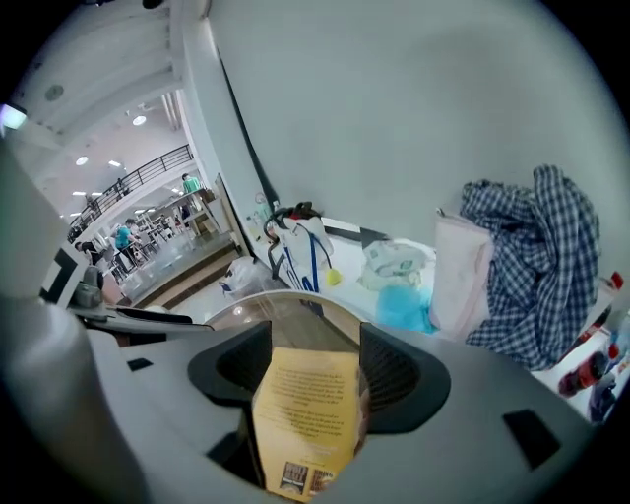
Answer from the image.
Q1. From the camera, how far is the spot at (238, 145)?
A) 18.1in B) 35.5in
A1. B

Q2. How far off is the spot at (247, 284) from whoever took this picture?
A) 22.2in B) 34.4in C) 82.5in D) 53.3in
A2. B

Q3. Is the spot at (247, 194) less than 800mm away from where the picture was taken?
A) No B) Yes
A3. A

